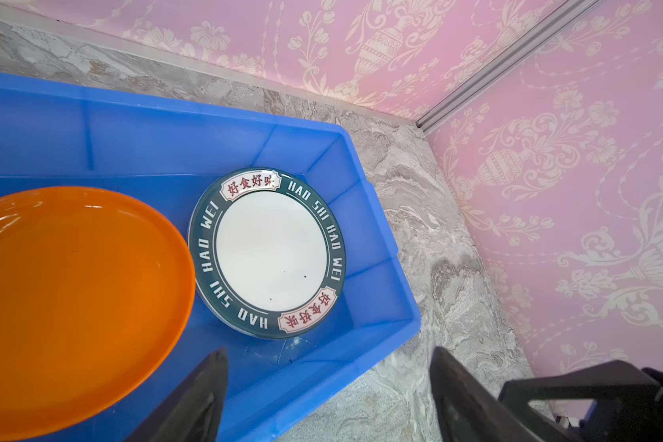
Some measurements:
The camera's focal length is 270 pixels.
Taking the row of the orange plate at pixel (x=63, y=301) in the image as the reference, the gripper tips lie below it.
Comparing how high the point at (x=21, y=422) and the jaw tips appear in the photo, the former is lower.
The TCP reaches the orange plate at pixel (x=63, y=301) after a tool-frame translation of 181 mm left, 47 mm down and 78 mm forward.
